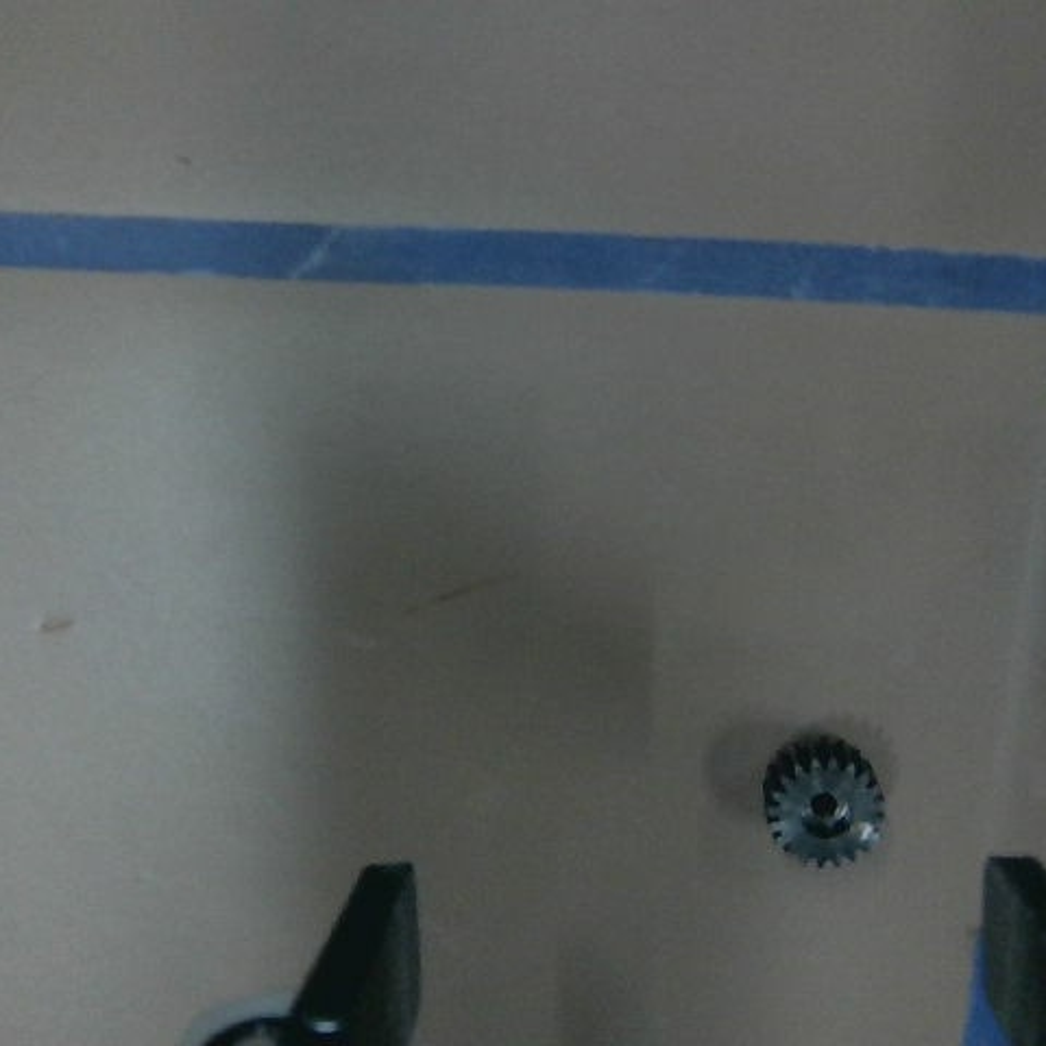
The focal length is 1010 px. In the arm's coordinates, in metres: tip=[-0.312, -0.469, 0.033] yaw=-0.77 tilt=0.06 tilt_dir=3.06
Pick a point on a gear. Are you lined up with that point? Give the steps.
Gear: pixel (824, 805)
Spot straight below the gripper: (690, 790)
Offset right in the picture: about 0.025 m
Offset up in the picture: about 0.000 m
Picture right, in the arm's axes = (cos(yaw), sin(yaw)) = (cos(-0.77), sin(-0.77)) = (0.718, -0.696)
Picture up, in the arm's axes = (-sin(yaw), cos(yaw)) = (0.696, 0.718)
Move = offset right * picture right + offset up * picture up = 0.025 * (0.718, -0.696) + 0.000 * (0.696, 0.718) = (0.018, -0.017) m
Target = tip + move = (-0.312, -0.469) + (0.018, -0.017) = (-0.294, -0.486) m
Length of the move = sqrt(0.018^2 + (-0.017)^2) = 0.025 m
Lined up (within 0.02 m)? 0.025 >= 0.02, so no
